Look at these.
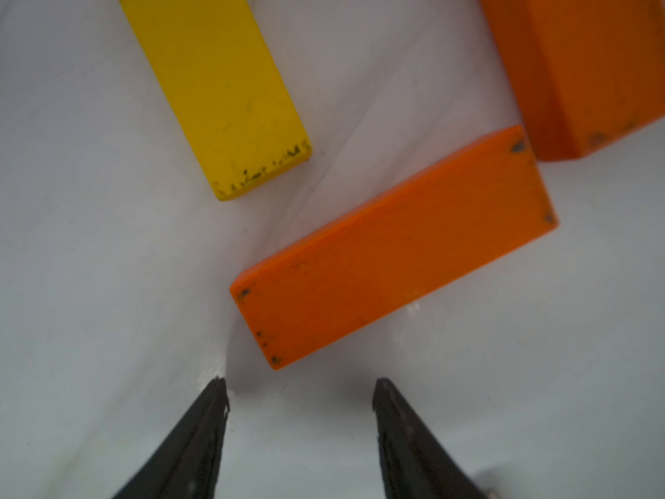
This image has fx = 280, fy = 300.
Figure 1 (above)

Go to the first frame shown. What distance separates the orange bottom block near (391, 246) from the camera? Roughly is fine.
0.08 metres

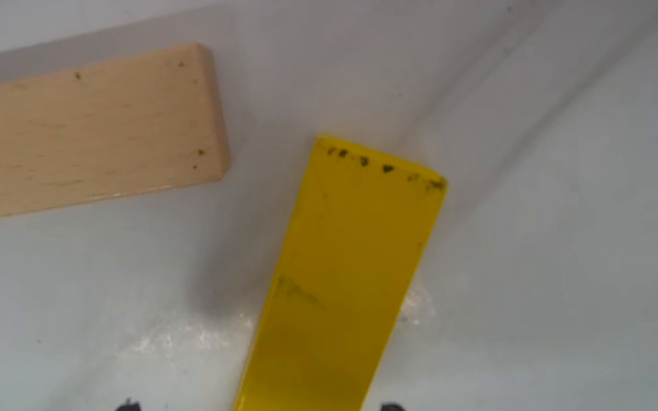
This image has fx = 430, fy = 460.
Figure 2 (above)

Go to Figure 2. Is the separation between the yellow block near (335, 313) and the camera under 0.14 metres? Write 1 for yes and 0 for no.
1

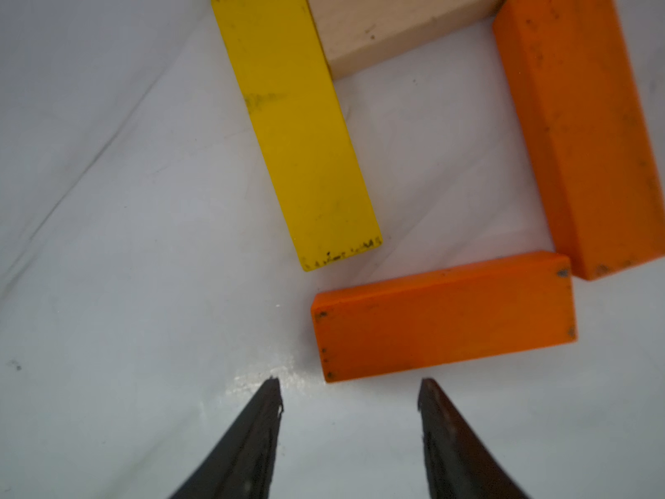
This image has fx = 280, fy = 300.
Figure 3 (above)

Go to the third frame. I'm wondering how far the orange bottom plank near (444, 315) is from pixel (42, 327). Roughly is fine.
0.17 metres

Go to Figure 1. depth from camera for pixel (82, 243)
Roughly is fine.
0.09 metres

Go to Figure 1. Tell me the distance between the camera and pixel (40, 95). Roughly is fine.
0.08 metres

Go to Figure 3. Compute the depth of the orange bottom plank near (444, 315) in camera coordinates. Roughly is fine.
0.10 metres

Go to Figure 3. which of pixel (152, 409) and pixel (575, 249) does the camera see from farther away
Pixel (152, 409)

